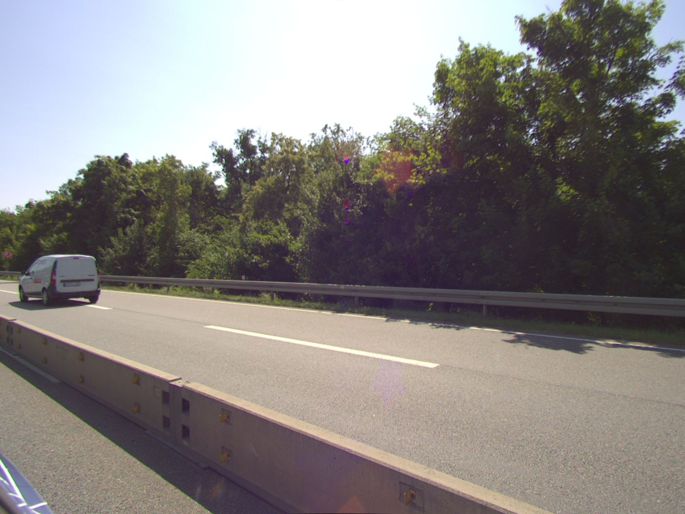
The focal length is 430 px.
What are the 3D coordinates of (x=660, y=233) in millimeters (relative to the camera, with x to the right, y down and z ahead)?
(7196, -522, 9661)

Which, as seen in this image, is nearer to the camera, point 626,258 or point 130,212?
point 626,258

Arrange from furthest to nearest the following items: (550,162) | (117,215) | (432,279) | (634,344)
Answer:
(117,215) > (432,279) > (550,162) > (634,344)

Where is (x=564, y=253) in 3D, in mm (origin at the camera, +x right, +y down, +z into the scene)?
(5585, -75, 10756)

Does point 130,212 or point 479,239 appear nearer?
point 479,239

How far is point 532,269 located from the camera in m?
12.1

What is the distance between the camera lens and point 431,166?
1447 centimetres

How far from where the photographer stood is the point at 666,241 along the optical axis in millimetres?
9830

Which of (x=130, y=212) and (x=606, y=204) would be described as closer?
(x=606, y=204)

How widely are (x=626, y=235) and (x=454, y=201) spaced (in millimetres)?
4833

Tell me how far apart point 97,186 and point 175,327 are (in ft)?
119

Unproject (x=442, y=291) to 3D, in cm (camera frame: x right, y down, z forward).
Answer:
(308, 103, 1311)

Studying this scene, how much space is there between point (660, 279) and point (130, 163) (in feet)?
151

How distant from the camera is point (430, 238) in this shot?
12538 millimetres

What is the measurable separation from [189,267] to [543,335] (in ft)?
71.2

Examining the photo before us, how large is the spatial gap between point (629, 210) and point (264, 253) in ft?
50.2

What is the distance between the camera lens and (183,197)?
103 feet

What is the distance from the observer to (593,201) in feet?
35.1

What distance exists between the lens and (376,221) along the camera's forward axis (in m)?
15.6

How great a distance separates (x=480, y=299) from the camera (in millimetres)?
10059

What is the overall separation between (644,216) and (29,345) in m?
12.3

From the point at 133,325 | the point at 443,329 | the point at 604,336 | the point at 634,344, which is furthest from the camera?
the point at 133,325

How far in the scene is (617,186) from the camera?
1021cm
